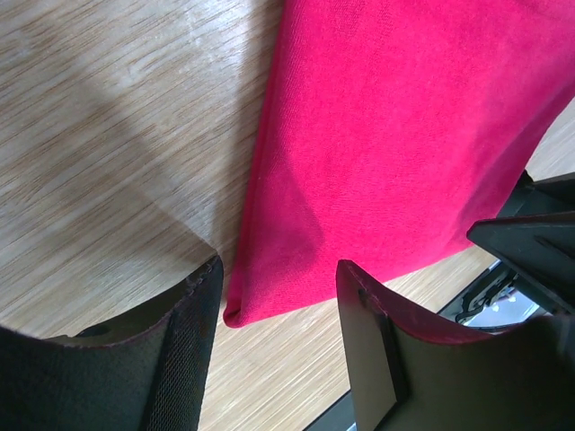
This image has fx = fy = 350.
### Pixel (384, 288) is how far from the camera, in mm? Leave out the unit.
101

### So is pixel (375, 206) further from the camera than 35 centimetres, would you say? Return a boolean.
false

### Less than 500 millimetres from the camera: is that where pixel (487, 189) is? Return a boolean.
true

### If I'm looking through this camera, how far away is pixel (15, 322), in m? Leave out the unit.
0.114

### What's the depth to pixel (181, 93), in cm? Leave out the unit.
10.2

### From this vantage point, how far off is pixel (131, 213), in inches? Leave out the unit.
4.5

